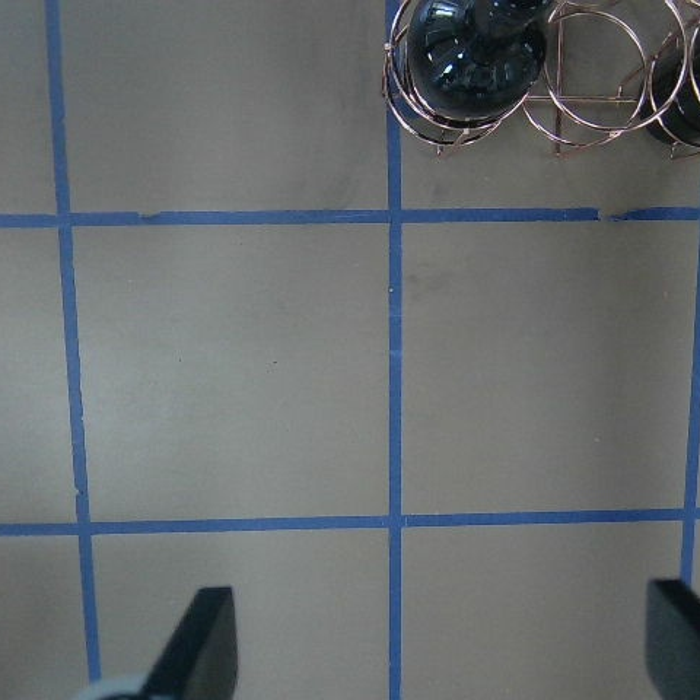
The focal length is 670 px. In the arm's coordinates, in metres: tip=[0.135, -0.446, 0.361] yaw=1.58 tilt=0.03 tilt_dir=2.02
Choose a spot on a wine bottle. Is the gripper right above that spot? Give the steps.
Wine bottle: pixel (474, 50)
Spot straight below the gripper: (390, 386)
Error right in the image ≈ 0.037 m
Error up in the image ≈ 0.186 m
Image right, in the arm's axes = (cos(yaw), sin(yaw)) = (cos(1.58), sin(1.58)) = (-0.009, 1.000)
Image up, in the arm's axes = (-sin(yaw), cos(yaw)) = (-1.000, -0.009)
Move = error right × image right + error up × image up = 0.037 × (-0.009, 1.000) + 0.186 × (-1.000, -0.009) = (-0.186, 0.035) m
Target = tip + move = (0.135, -0.446) + (-0.186, 0.035) = (-0.051, -0.411) m
Length of the move = √((-0.186)² + 0.035²) = 0.189 m
Lined up (within 0.02 m)? 0.189 ≥ 0.02, so no
